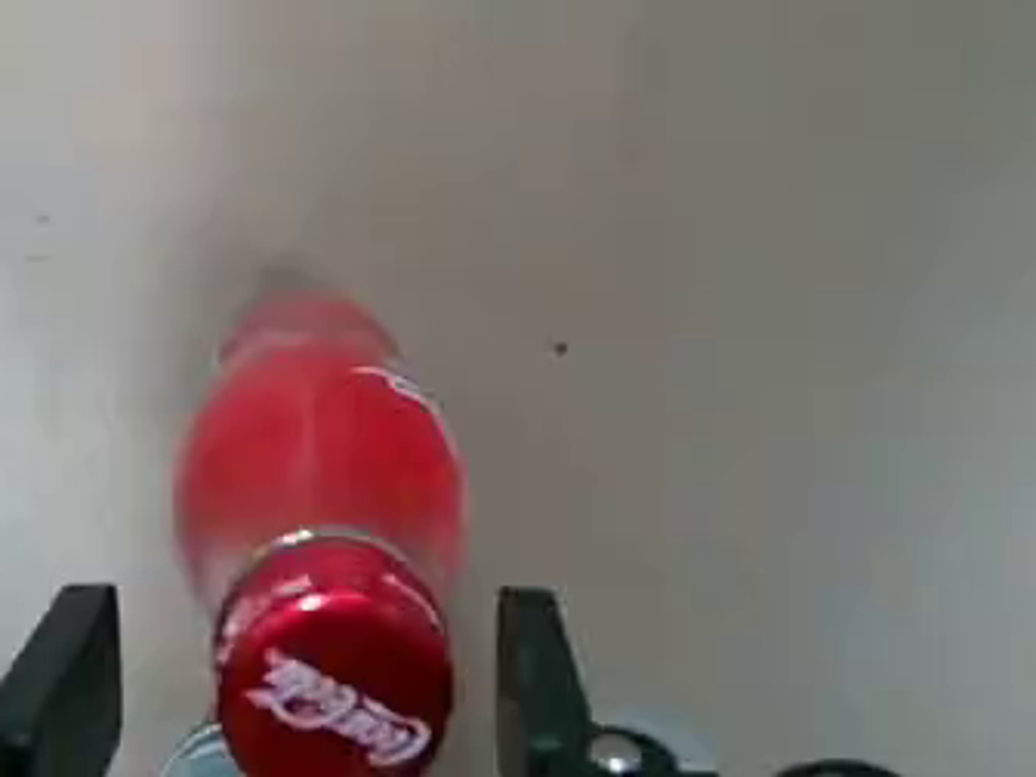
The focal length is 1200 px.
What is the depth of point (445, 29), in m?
0.309
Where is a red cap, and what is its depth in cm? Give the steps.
Position in the image: (331, 639)
Edges: (220, 673), (451, 673)
Span in pixels = 451 - 220 = 231 px
Real span: about 2.6 cm
Depth = focal length * real span / span in pixels = 1200 * 2.6 / 231 = 13.5 cm
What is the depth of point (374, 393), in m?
0.199
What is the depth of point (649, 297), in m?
0.319
